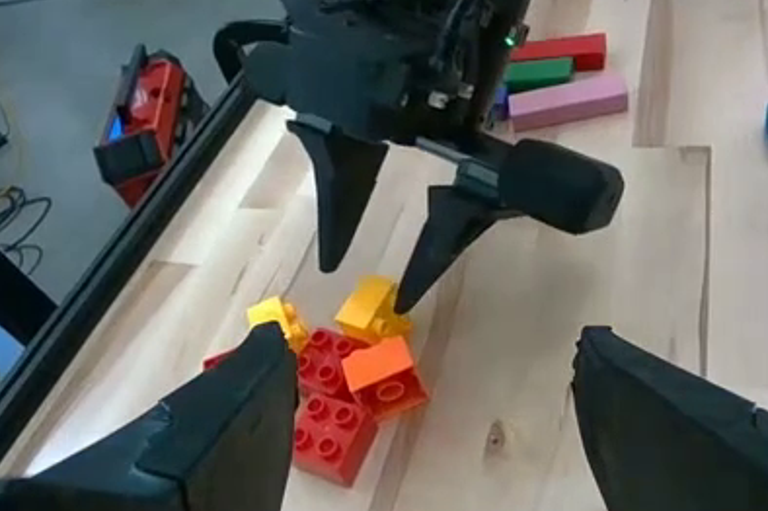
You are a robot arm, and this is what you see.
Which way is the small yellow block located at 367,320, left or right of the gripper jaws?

left

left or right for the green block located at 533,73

right

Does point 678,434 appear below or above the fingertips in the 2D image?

below

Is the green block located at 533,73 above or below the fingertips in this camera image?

above

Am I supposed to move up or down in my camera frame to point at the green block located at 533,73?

up

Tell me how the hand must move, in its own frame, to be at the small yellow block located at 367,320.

left by 0.017 m / down by 0.087 m / forward by 0.182 m

